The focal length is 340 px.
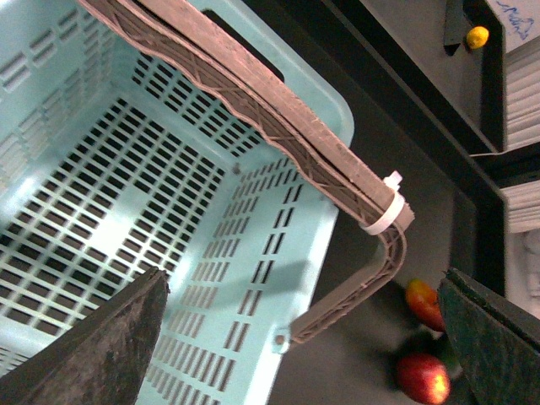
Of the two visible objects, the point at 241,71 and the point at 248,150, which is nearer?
the point at 241,71

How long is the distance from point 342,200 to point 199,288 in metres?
0.243

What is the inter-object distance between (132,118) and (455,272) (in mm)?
416

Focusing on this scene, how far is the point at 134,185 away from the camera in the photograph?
1.322 ft

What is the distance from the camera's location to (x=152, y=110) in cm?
43.6

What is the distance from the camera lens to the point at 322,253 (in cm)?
28.4

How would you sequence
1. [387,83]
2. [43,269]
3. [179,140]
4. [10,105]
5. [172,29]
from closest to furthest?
[172,29]
[10,105]
[43,269]
[179,140]
[387,83]

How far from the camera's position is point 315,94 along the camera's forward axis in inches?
14.33

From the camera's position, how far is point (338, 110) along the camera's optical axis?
1.195 feet

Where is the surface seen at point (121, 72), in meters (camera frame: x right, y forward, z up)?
(-0.178, 0.401, 0.162)

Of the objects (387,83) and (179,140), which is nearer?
(179,140)

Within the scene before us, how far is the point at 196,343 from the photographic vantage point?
31.1 centimetres

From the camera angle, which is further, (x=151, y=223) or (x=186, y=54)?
(x=151, y=223)

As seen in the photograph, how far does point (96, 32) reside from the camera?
30.4cm

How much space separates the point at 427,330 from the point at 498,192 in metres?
0.458

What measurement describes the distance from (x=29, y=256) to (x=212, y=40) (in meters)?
0.304

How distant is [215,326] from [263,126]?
213 millimetres

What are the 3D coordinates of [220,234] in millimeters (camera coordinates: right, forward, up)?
(-62, 422, -35)

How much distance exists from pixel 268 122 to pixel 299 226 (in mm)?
164

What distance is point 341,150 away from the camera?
0.553 feet

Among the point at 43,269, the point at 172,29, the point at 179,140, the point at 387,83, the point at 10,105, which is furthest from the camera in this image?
the point at 387,83

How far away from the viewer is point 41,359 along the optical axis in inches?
2.50

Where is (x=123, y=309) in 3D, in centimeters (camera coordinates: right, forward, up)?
(-3.4, 7.9, -2.4)
